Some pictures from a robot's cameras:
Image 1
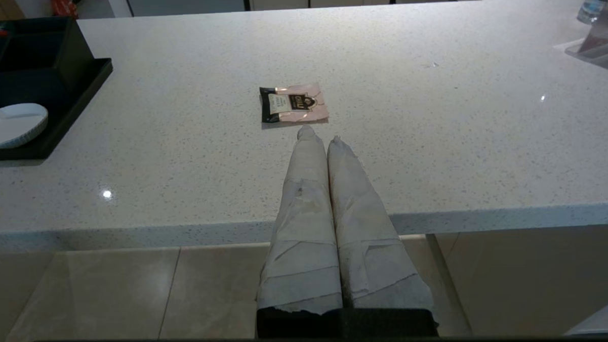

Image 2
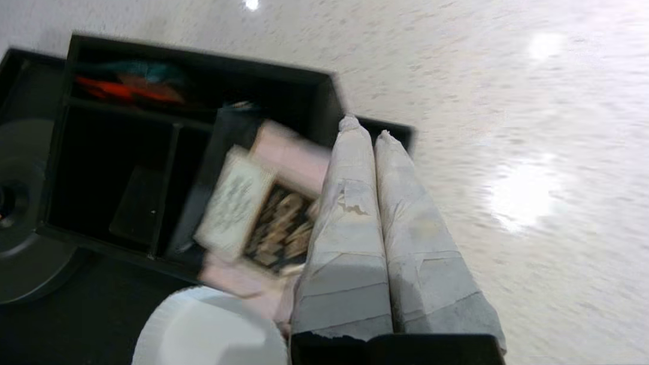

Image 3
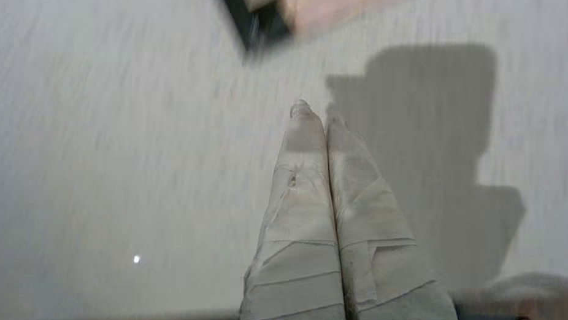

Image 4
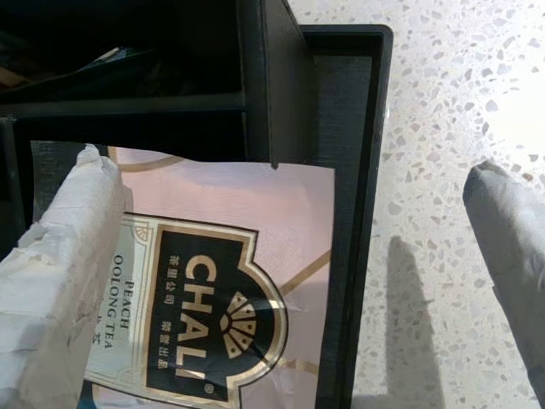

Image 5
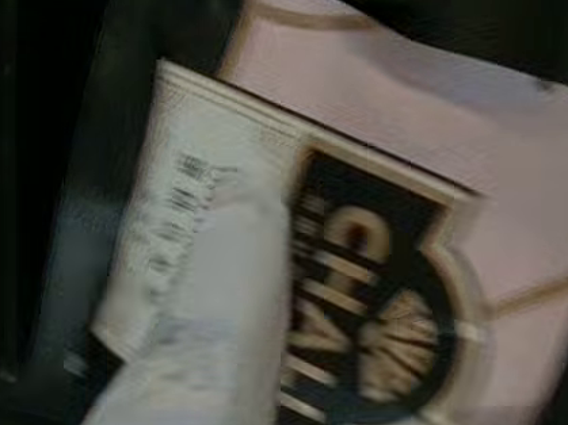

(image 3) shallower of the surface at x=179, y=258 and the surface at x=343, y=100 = surface at x=343, y=100
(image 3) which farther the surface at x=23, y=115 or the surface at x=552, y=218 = surface at x=23, y=115
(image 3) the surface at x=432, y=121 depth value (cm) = 15.5
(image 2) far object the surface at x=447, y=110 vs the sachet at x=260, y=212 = surface at x=447, y=110
